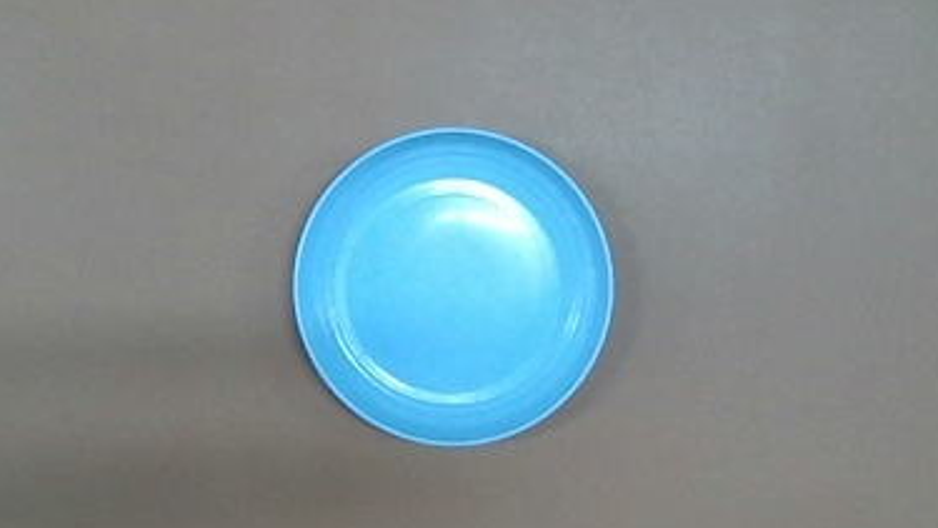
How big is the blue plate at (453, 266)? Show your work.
Actual size ≈ 19.7 cm
Opposite edges: (296, 287), (614, 287)
Size in the image = 614 − 296 = 318 px
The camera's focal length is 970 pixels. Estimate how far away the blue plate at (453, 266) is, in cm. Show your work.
Depth = focal length × actual size ÷ size in the image = 970 × 19.7 ÷ 318 = 60.1 cm
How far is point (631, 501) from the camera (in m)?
0.635
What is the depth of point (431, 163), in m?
0.604
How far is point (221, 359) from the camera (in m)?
0.632
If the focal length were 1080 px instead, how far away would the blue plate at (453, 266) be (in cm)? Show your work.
Depth = focal length × actual size ÷ size in the image = 1080 × 19.7 ÷ 318 = 66.9 cm
